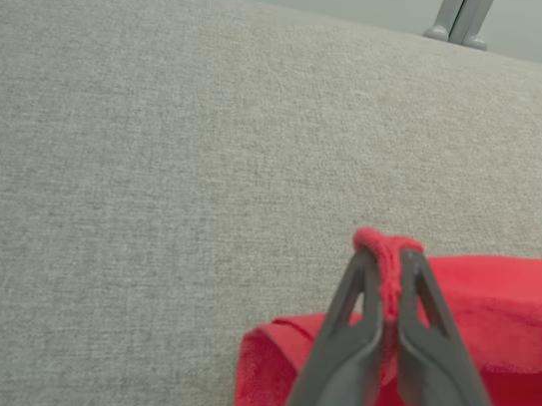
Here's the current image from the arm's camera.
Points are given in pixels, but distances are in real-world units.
**Question:** Could you work out the distance between pixel 186,135 and pixel 55,368? Round it.
**Answer:** 11 centimetres

**Question:** Could you work out the distance between pixel 124,31 and pixel 269,164? Round it.
**Answer:** 12 centimetres

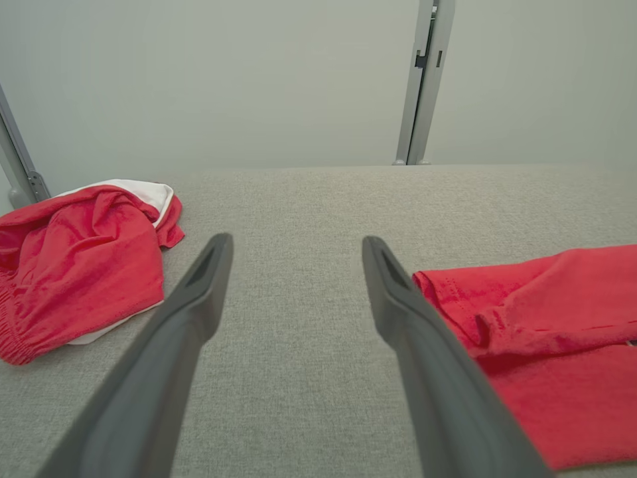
**Question:** Could you work out the distance between pixel 480,331 and pixel 241,231? Round it.
**Answer:** 23 centimetres

**Question:** Could you work out the distance between pixel 299,137 and pixel 51,351? Round it.
**Answer:** 71 centimetres

